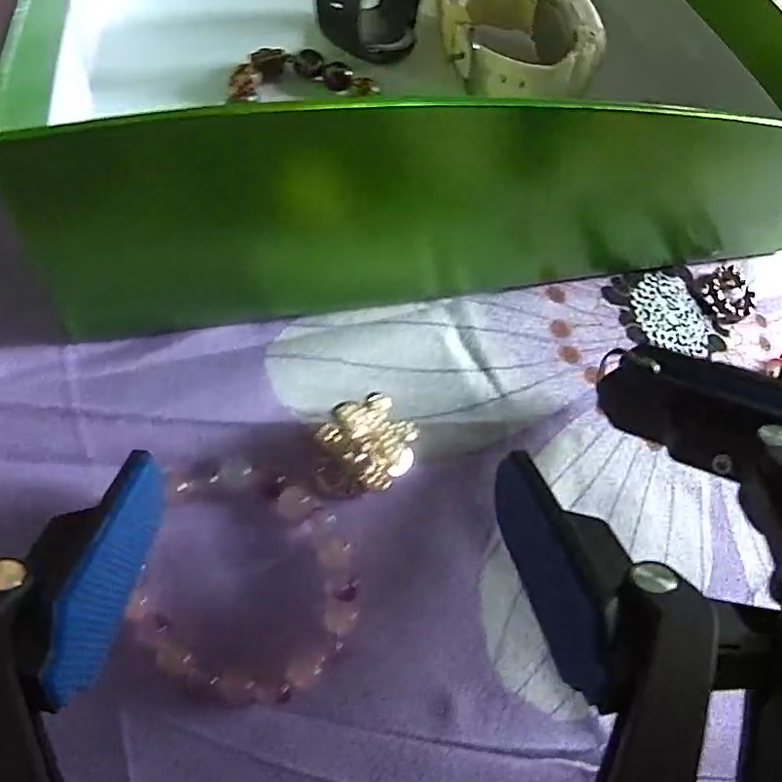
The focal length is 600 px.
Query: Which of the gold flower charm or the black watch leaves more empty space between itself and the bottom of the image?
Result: the black watch
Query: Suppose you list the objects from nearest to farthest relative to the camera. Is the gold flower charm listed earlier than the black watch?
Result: yes
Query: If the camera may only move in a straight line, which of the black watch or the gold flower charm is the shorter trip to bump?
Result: the gold flower charm
